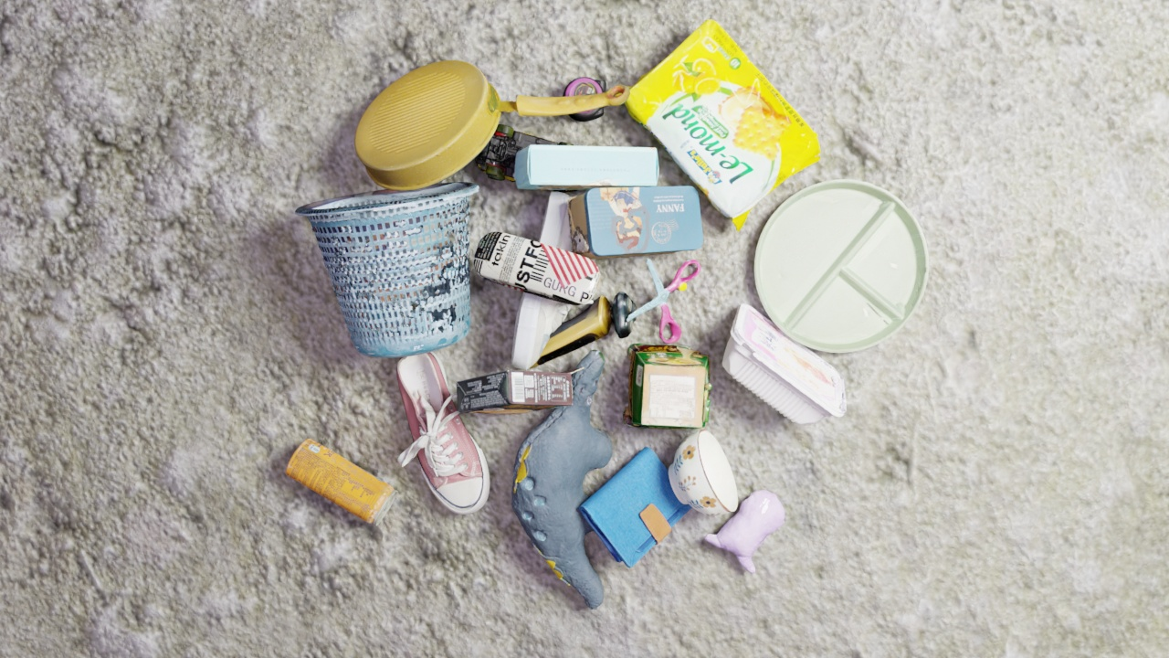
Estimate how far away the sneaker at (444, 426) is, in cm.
112.6
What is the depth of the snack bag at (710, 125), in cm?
109.7
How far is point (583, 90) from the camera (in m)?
1.099
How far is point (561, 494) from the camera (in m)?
1.077
